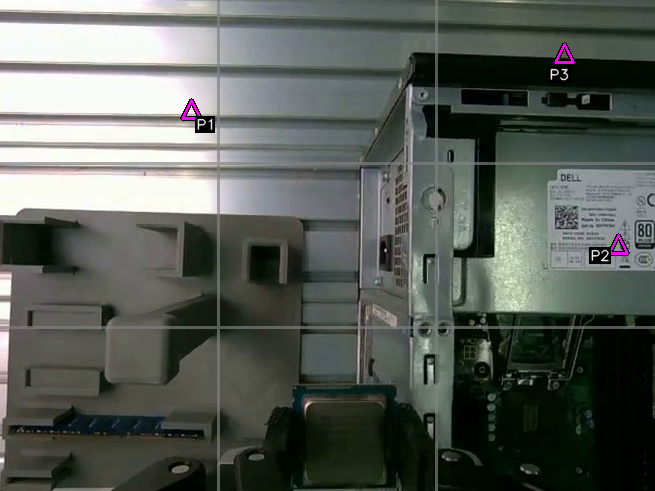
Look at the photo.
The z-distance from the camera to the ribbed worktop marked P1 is 13.1 inches.
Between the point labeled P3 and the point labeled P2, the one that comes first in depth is the point labeled P2.
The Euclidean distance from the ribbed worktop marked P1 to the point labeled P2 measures 11.6 inches.
